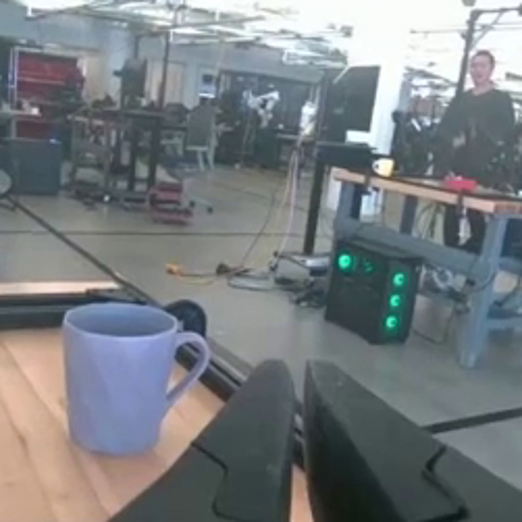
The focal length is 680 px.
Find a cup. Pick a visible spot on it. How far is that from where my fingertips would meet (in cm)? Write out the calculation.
Where the fingertips would meet: pixel (299, 412), depth ≈ 10.9 cm
Cup: pixel (111, 408), depth ≈ 50.7 cm
Forward = object depth - fingertip depth = 50.7 - 10.9 = 39.8 cm
Right of the fingertips ≈ -10.2 cm
Down from the fingertips ≈ 6.5 cm
Straight-line distance = sqrt(forward^2 + right^2 + down^2) = sqrt(39.8^2 + (-10.2)^2 + 6.5^2) = 41.6 cm
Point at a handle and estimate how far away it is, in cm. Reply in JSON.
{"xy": [188, 337], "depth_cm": 54.9}
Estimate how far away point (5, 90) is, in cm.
502.4
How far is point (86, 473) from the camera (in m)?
0.485
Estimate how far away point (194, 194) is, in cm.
546.4
